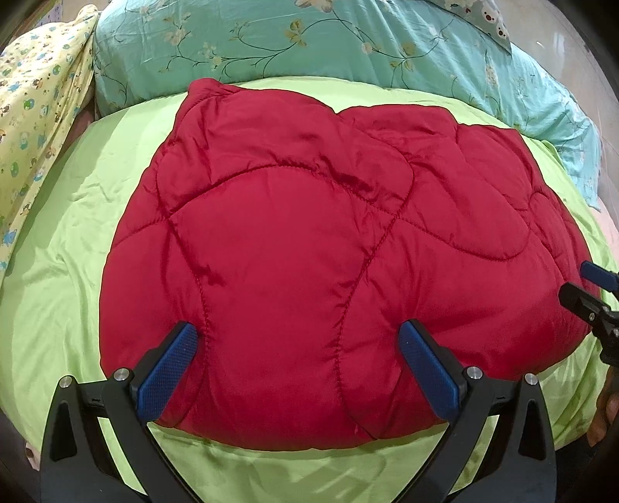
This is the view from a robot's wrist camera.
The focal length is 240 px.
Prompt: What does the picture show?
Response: A red quilted, padded item lies on a light green sheet, with black gripper fingers with blue pads in front of it and patterned fabrics behind.

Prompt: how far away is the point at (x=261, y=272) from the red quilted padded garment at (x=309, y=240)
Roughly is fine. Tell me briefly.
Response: Close to 3 cm.

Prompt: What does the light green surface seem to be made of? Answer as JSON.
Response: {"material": "fabric"}

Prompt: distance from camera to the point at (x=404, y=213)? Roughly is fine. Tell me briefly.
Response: 12 cm.

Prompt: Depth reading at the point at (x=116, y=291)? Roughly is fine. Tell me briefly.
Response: 11 cm from the camera.

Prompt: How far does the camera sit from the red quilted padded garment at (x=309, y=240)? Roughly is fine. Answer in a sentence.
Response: The depth is 11 cm.

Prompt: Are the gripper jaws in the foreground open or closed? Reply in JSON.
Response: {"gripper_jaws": "open"}

